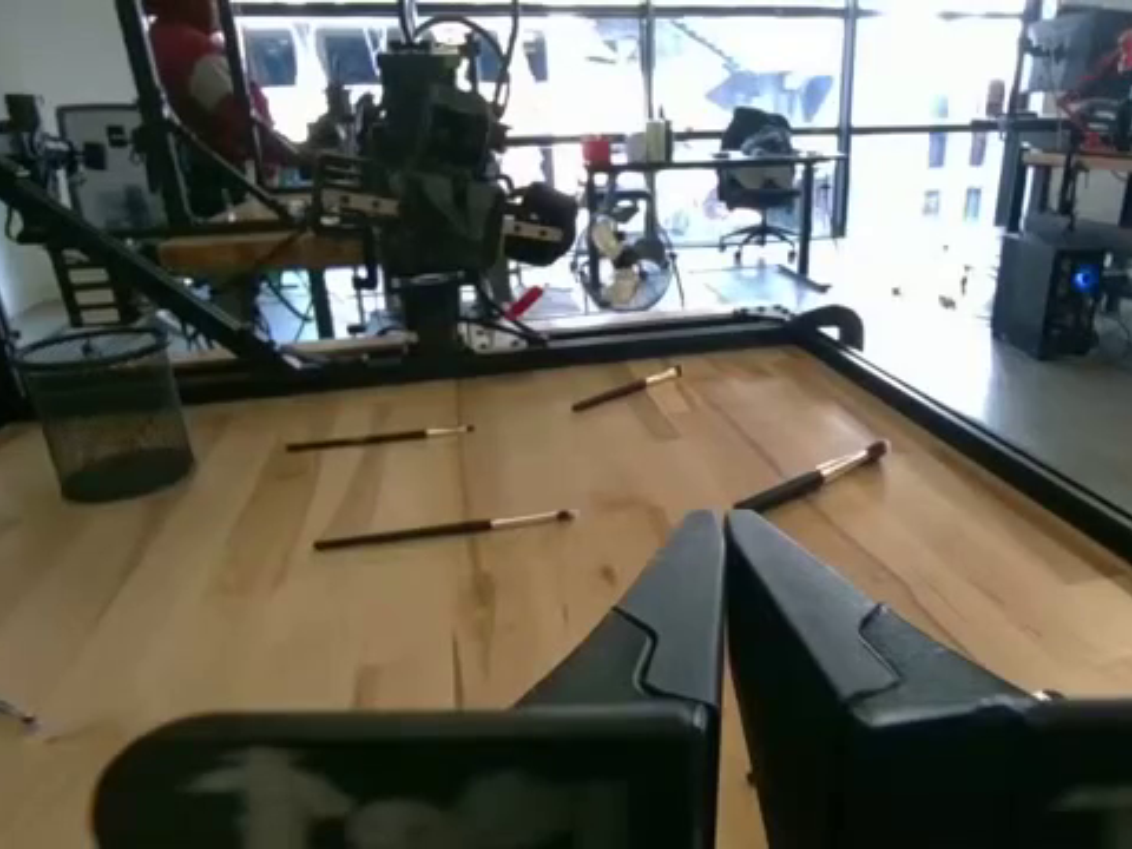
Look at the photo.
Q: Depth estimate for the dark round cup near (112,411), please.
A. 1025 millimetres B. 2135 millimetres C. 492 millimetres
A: C
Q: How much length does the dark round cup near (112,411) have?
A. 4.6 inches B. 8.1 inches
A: A
